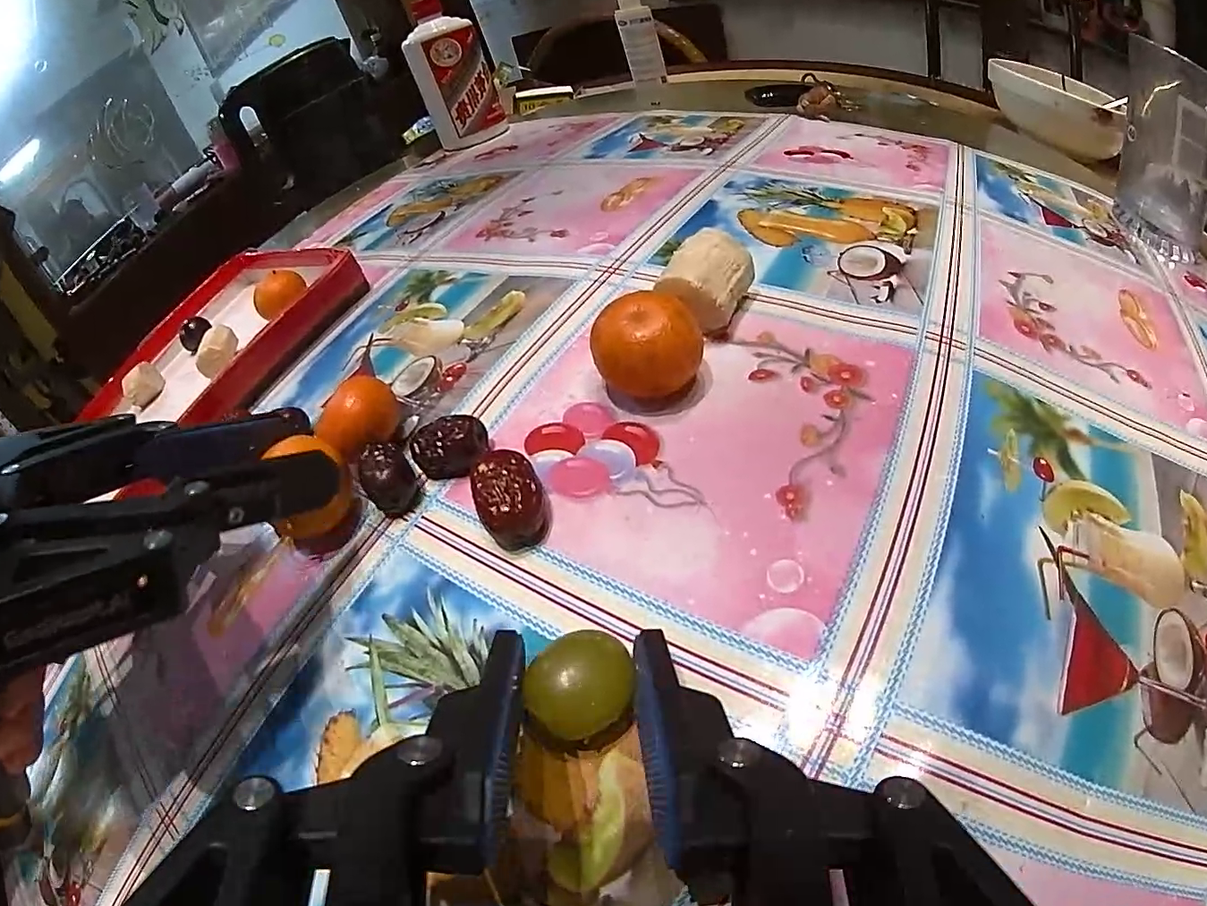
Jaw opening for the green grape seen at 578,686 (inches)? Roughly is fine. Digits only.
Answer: 1
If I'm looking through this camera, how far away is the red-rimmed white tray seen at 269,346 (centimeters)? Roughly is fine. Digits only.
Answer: 26
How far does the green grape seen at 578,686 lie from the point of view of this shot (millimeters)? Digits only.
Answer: 111
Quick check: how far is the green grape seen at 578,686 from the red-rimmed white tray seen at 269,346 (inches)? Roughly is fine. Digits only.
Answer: 10
